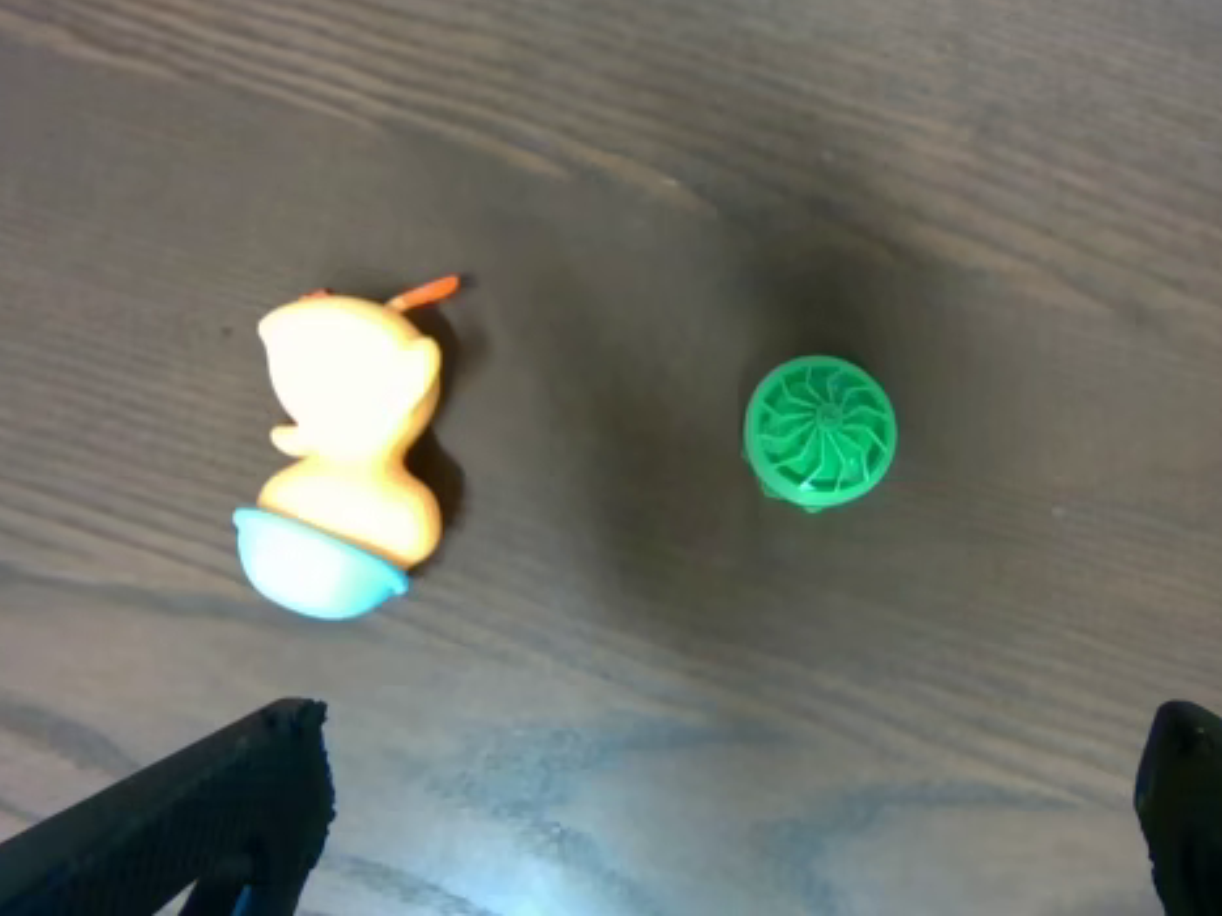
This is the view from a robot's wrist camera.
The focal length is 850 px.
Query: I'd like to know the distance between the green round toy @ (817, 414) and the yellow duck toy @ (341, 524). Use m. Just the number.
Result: 0.152
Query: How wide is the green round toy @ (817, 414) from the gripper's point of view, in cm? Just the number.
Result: 5.1
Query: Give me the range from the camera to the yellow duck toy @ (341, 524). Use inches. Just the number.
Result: 9.9
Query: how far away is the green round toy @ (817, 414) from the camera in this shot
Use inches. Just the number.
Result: 11.2
